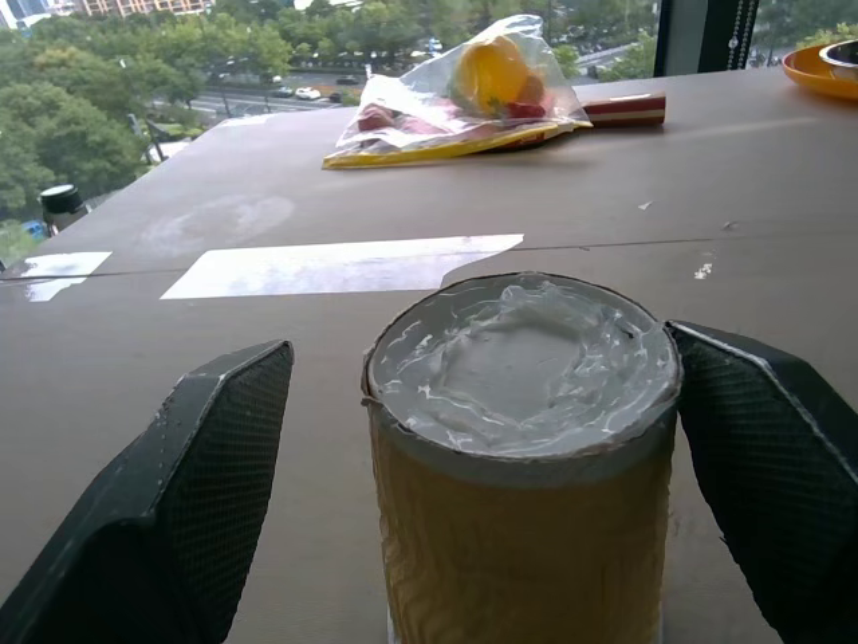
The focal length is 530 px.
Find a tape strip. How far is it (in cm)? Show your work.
Position in the image: (337, 266)
Endpoints: (181, 277), (477, 261)
Size in the image = √((477 - 181)² + (277 - 261)²) = 296 px
Actual size ≈ 19.8 cm
Depth = focal length · actual size / size in the image = 530 · 19.8 / 296 = 35.5 cm
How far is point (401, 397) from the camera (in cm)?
8.4
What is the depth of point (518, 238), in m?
0.339
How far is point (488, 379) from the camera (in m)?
0.086
